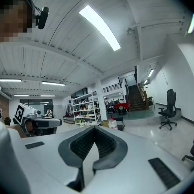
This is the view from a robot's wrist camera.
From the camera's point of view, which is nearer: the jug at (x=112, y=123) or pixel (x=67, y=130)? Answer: the jug at (x=112, y=123)
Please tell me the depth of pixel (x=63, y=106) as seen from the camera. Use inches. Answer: 233 inches
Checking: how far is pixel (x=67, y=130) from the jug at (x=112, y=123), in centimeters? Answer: 272 centimeters
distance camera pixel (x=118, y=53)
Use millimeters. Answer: 1772 millimeters
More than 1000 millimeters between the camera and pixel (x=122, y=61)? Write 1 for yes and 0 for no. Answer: 1
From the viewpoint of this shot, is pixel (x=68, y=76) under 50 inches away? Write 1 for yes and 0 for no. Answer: 0
